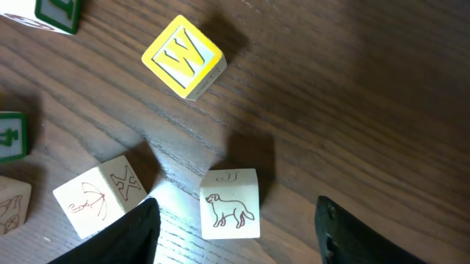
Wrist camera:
<question>how far sideways is the yellow-faced cube near (183, 58) from the tool tip
Use m. Use signs: + is left.</question>
<answer>0.024</answer>
<question>Compute the up-down displacement of the yellow-faced cube near (183, 58) from the gripper's pointing axis in the end effector's frame. Use m. Positive means up.</question>
<answer>0.055</answer>
<question>How far does the arm still need to advance before the fingertips are even with the yellow-faced cube near (183, 58)? Use m.</question>
<answer>0.047</answer>
